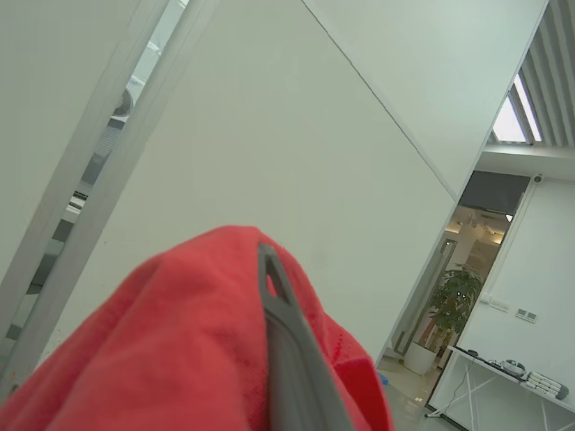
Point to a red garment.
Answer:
(169, 378)

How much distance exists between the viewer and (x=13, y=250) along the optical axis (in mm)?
398

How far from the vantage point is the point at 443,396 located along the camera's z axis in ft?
10.710

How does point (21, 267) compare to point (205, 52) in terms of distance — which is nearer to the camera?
point (21, 267)

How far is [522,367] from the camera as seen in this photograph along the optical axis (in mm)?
3008

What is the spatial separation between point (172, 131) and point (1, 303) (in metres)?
0.338

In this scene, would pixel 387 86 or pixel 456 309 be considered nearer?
pixel 387 86

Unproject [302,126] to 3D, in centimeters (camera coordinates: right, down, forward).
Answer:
(2.6, -16.9, 66.2)

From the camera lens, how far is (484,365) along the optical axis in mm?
3126

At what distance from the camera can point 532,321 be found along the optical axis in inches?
122.03

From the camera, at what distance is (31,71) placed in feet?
1.181

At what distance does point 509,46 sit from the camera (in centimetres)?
115.4

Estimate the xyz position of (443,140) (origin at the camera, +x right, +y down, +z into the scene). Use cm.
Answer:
(43.3, -20.8, 102.8)

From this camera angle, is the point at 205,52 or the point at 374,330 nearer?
the point at 205,52

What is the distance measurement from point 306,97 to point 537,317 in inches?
132.31

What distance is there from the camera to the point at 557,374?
286.4 cm

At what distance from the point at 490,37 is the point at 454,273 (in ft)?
12.684

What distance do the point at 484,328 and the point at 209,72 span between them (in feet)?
11.715
